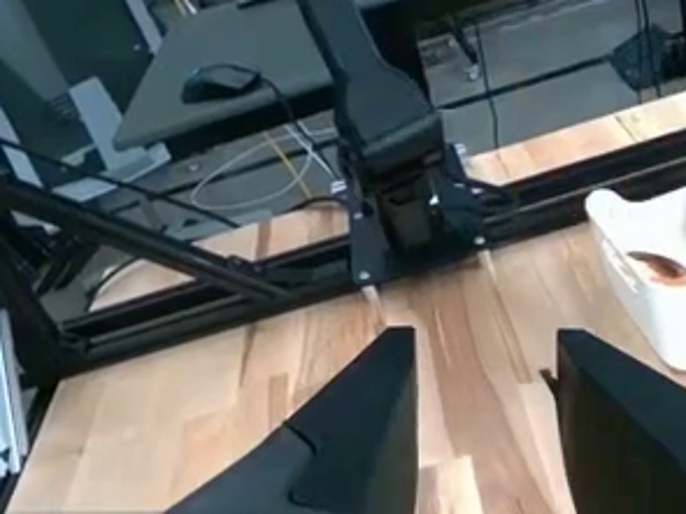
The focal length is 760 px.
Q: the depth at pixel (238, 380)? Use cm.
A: Roughly 64.9 cm.
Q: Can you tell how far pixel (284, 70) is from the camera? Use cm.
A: 105.8 cm, roughly.
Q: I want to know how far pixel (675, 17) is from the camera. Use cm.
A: About 281.6 cm from the camera.
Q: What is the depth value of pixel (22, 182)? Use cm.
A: 63.8 cm from the camera.
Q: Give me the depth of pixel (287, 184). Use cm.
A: That's 293.0 cm.
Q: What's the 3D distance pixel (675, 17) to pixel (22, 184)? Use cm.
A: Roughly 282.9 cm in a straight line.
